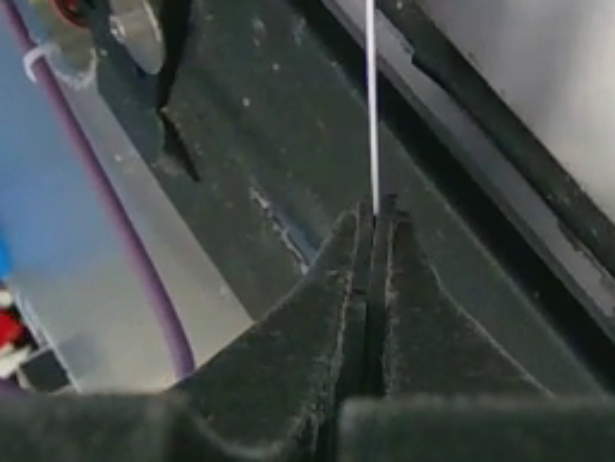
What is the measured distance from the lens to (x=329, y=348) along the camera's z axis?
93mm

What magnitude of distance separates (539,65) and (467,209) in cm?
4.7

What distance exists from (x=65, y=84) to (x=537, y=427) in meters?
0.355

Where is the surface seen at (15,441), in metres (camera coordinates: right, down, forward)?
(-0.010, 0.007, 0.036)

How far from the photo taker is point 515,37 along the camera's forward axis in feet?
0.465

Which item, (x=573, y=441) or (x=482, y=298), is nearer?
(x=573, y=441)

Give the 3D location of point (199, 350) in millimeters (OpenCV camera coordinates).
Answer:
(-39, 44, 367)

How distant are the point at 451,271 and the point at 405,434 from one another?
161 millimetres

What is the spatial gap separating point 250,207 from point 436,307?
0.530 ft

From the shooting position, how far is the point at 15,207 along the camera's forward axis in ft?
1.893

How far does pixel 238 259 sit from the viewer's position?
11.30 inches

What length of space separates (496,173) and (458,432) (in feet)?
0.463

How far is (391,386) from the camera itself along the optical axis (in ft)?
0.273

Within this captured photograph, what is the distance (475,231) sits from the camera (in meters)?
0.180

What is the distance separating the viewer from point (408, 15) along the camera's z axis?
167 mm

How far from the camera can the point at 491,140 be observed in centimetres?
16.5

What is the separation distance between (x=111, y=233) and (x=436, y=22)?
27.4cm

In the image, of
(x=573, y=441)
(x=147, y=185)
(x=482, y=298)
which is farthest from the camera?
(x=147, y=185)

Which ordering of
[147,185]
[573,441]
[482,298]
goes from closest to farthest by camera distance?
[573,441] → [482,298] → [147,185]

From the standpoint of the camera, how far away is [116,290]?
17.54 inches

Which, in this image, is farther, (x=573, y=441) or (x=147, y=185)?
(x=147, y=185)

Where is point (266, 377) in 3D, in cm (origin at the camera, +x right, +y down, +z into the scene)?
(-0.3, 1.3, 8.7)
